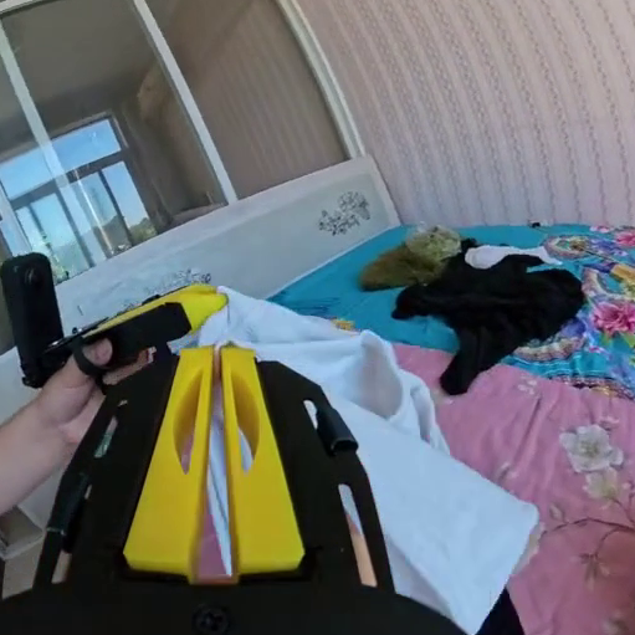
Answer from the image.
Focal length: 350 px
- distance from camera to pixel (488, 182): 2.04 m
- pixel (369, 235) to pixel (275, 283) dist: 0.85 m
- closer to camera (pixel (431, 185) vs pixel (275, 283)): pixel (275, 283)
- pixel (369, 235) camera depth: 2.45 m
